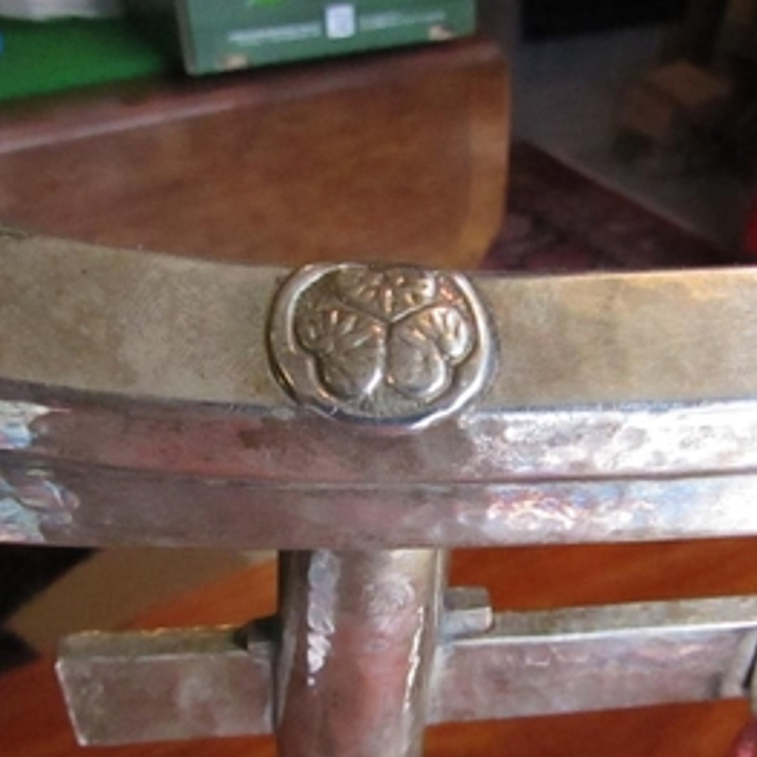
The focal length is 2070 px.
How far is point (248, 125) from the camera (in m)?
0.555
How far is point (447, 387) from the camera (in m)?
0.238
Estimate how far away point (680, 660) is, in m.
0.304
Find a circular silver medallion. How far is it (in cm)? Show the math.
Location: (381, 343)
Edges: (269, 329), (490, 355)
Size in the image = √((490 - 269)² + (355 - 329)²) = 223 px
True size ≈ 2.6 cm
Distance = focal length × true size / size in the image = 2070 × 2.6 / 223 = 24.1 cm
